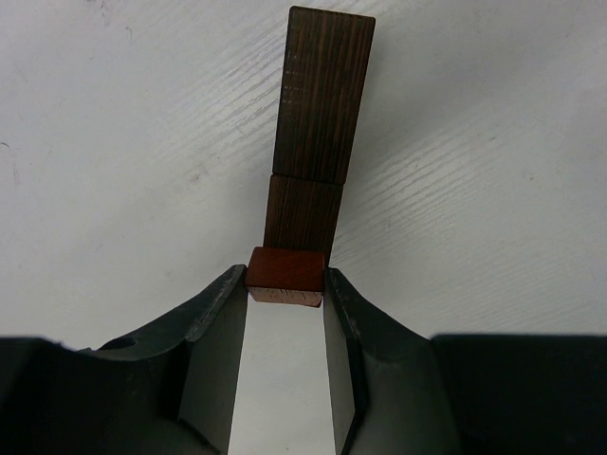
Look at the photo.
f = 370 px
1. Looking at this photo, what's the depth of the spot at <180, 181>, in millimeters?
184 millimeters.
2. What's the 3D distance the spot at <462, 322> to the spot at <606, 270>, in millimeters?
71 millimeters.
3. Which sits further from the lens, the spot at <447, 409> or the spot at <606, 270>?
The spot at <606, 270>.
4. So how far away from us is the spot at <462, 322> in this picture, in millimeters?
198 millimeters.
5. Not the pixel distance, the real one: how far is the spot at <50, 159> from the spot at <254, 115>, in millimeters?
109 millimeters.
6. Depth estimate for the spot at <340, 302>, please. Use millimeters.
104 millimeters.
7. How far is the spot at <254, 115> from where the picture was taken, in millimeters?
167 millimeters.
